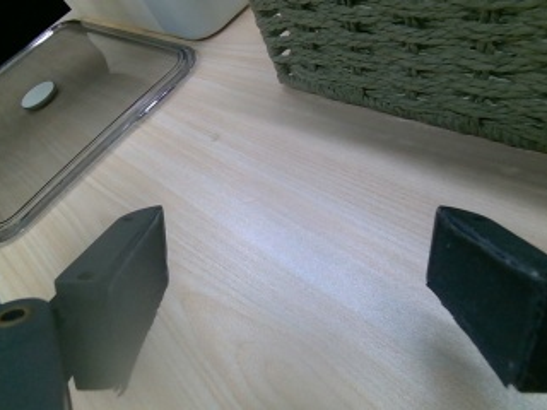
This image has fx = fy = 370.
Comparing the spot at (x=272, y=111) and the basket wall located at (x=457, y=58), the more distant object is the spot at (x=272, y=111).
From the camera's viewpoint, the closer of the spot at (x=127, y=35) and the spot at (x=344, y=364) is the spot at (x=344, y=364).
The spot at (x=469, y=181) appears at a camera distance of 15.0 centimeters.
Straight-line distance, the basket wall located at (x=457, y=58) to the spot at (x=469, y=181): 4.8 centimeters.
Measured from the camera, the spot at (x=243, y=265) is 16.5 centimeters away.
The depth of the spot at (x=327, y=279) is 14.8 centimeters.
